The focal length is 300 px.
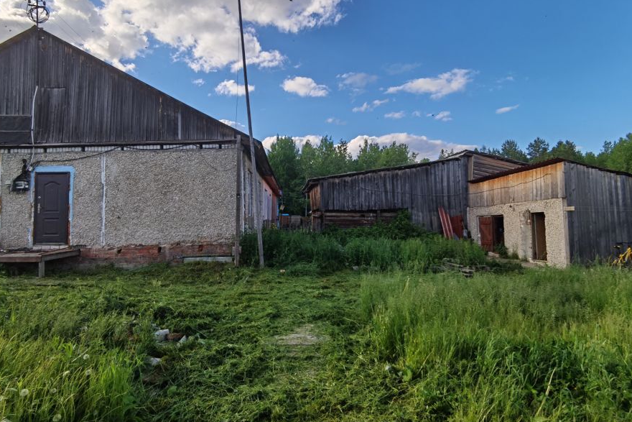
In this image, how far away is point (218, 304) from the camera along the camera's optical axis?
4.56 metres

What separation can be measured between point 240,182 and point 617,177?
11.7m

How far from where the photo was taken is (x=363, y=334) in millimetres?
3392

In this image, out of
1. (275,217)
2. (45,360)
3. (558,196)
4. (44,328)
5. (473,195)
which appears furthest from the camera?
(275,217)

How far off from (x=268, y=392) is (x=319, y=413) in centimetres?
46

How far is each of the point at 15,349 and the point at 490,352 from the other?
381cm

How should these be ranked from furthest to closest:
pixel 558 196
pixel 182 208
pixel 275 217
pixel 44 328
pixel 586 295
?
pixel 275 217, pixel 558 196, pixel 182 208, pixel 586 295, pixel 44 328

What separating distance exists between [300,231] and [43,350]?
8.32 metres

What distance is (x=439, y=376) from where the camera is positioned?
2.39m

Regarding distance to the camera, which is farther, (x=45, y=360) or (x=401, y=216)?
(x=401, y=216)

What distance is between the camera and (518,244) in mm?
11187

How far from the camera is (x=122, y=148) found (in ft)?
25.5

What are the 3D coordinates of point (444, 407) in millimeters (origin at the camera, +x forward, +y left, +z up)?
(2172, -916, -1402)

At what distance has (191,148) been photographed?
7.85m

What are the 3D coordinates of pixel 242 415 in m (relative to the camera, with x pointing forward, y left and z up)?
(2.13, 0.52, -1.44)

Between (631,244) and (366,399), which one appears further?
(631,244)

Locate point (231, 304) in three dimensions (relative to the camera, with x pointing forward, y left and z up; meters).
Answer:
(4.61, 1.31, -1.44)

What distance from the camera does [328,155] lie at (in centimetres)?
4442

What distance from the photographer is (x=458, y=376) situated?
2.44 m

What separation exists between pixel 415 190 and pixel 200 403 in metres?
13.6

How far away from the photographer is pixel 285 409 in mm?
2208

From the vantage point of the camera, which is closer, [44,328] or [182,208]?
[44,328]

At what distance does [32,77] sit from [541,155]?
205ft
